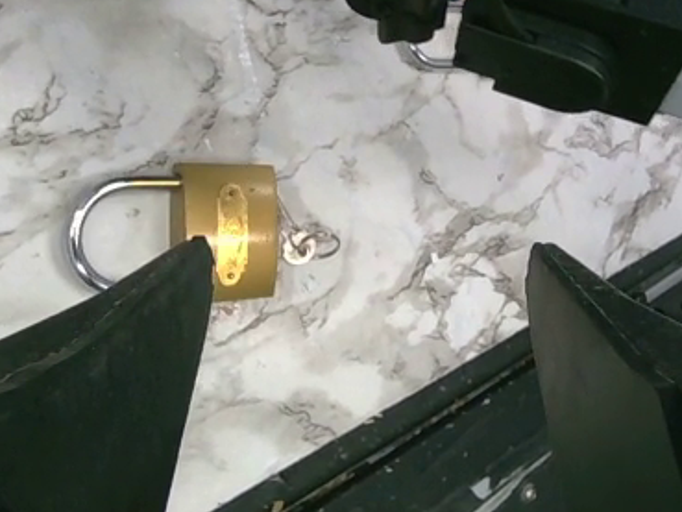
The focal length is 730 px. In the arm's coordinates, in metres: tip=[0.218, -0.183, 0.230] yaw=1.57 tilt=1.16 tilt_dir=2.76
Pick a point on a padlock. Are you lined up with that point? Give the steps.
Padlock: pixel (224, 206)
Going straight down, the gripper lands at: (57, 267)
Error right in the image ≈ 0.069 m
Error up in the image ≈ 0.029 m
Image right, in the arm's axes = (cos(yaw), sin(yaw)) = (cos(1.57), sin(1.57)) = (0.001, 1.000)
Image up, in the arm's axes = (-sin(yaw), cos(yaw)) = (-1.000, 0.001)
Move = error right × image right + error up × image up = 0.069 × (0.001, 1.000) + 0.029 × (-1.000, 0.001) = (-0.029, 0.069) m
Target = tip + move = (0.218, -0.183) + (-0.029, 0.069) = (0.189, -0.114) m
Distance to move = √((-0.029)² + 0.069²) = 0.075 m
Lined up (within 0.02 m)? 0.075 ≥ 0.02, so no
